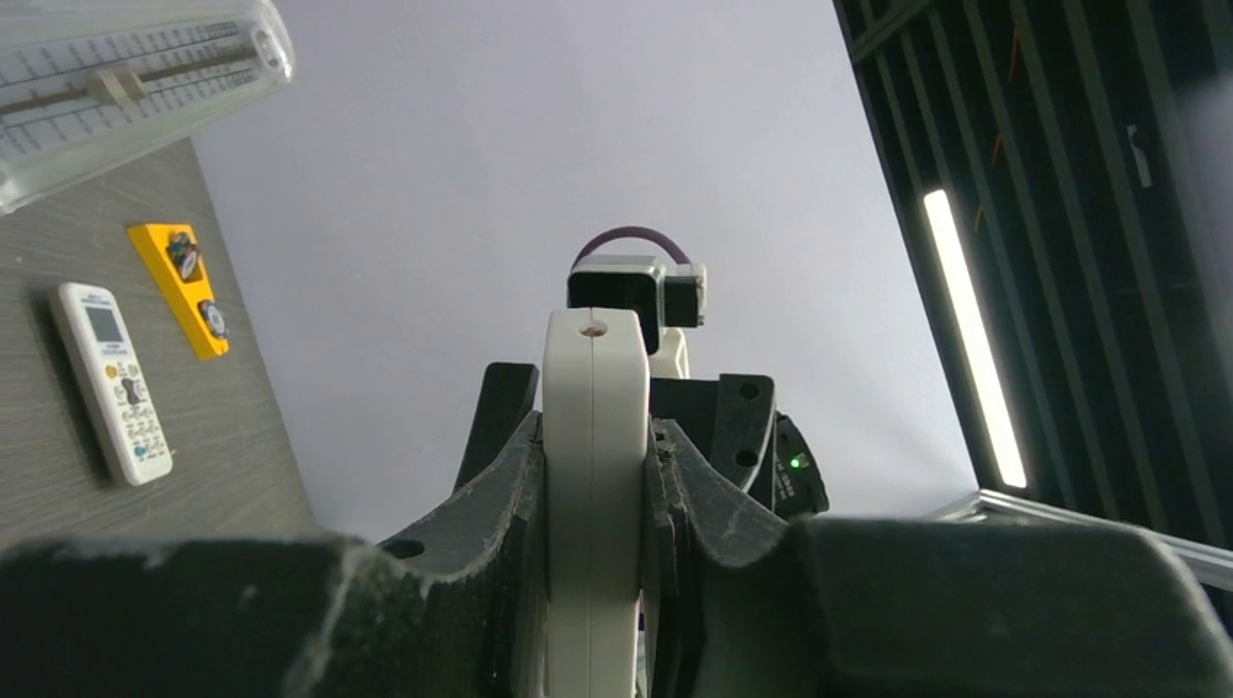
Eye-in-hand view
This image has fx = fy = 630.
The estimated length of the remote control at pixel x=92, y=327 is 13 centimetres.
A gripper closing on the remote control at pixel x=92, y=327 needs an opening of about 4 centimetres.
